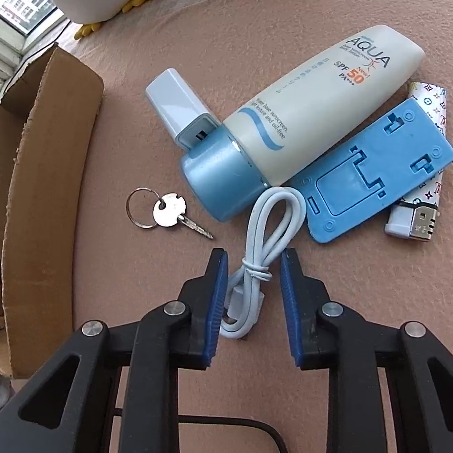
If this photo were rotated 90 degrees counterclockwise, would the sunscreen tube be below or above the key at [171, 213]?
above

If the patterned lighter and the key at [171, 213] were towed in a line straight toward the camera, would the key at [171, 213] be in front?
no

If the sunscreen tube and the patterned lighter got mixed up and traded places, where would the patterned lighter sit relative to the sunscreen tube afterward, right or left?
left

To keep the patterned lighter from colliding with the key at [171, 213], which sideways direction in the image should it not be moved, right or left?
left

To make 'the patterned lighter is ___ the camera than the key at [171, 213]' false, which would you put in the blank, farther from or closer to?
farther from

